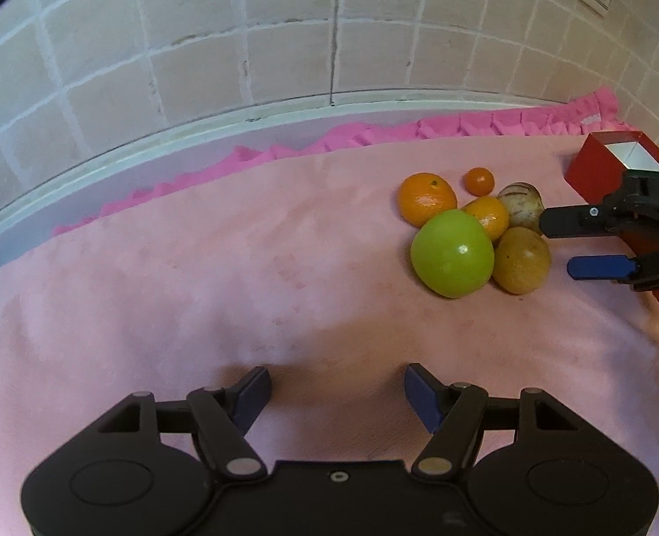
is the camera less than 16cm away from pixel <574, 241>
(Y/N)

N

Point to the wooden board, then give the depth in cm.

I can't answer that: there isn't a wooden board in the photo.

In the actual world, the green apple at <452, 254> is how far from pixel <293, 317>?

The distance separating the green apple at <452, 254> and pixel <293, 317> is roughly 9.3cm.

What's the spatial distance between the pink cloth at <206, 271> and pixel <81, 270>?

The pink cloth at <206, 271> and pixel <81, 270> sit about 9.7cm from each other.

